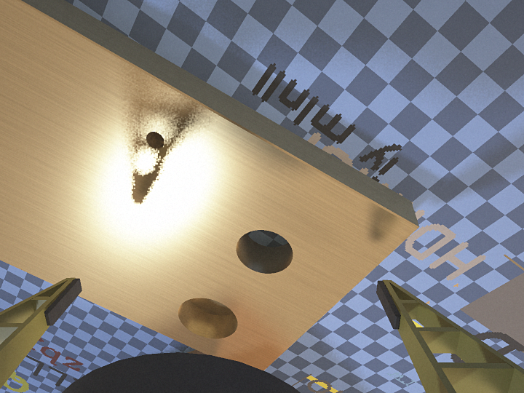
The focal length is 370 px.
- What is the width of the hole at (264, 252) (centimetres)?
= 2.2
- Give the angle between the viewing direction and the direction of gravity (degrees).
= 35
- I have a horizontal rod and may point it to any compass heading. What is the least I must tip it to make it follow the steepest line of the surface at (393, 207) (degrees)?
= 90
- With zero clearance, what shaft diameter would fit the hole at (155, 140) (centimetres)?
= 0.6
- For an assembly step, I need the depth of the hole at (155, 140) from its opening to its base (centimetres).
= 0.6
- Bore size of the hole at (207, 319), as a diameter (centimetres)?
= 2.8
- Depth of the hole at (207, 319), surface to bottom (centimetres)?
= 1.3
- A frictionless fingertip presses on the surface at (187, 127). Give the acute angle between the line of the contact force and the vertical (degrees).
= 0
